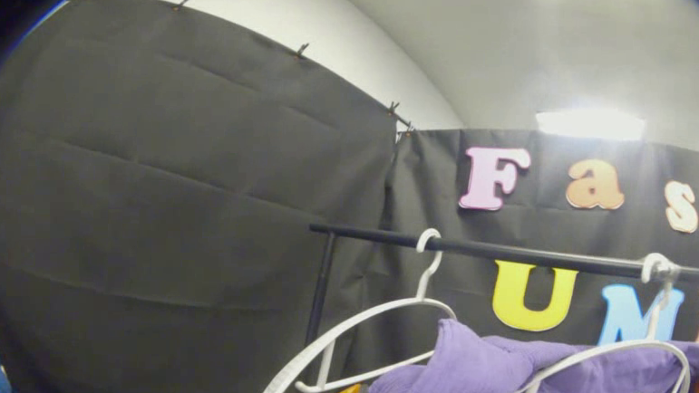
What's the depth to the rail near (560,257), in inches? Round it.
9 inches
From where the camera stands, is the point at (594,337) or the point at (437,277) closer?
the point at (594,337)
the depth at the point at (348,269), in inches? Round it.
43 inches
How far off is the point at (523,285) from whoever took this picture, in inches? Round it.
34 inches
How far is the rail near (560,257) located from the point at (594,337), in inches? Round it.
33 inches
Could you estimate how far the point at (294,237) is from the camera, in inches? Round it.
38 inches
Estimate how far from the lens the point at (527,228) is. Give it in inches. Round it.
38 inches
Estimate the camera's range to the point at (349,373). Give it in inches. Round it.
36 inches
